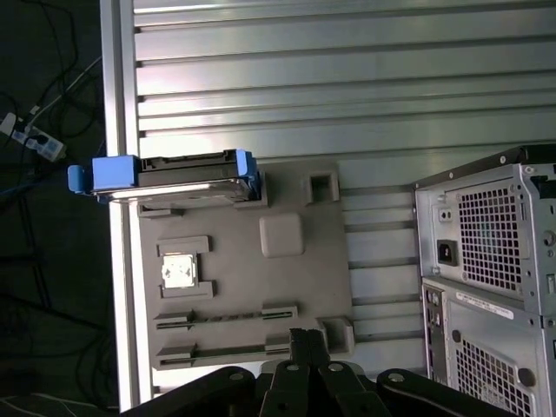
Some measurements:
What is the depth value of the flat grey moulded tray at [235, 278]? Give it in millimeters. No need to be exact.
365 millimetres from the camera.

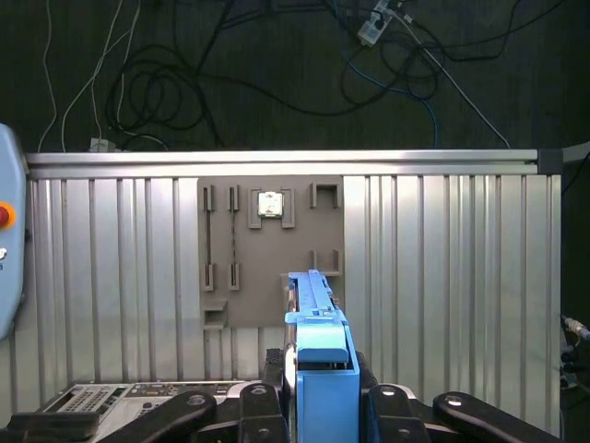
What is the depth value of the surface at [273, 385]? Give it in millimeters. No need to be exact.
118 millimetres from the camera.

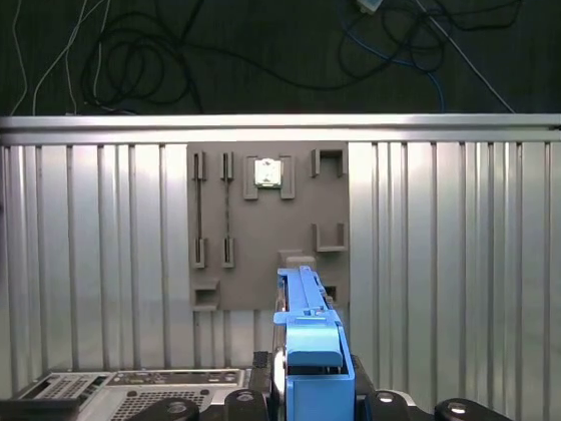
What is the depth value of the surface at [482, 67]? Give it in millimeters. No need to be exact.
1375 millimetres from the camera.

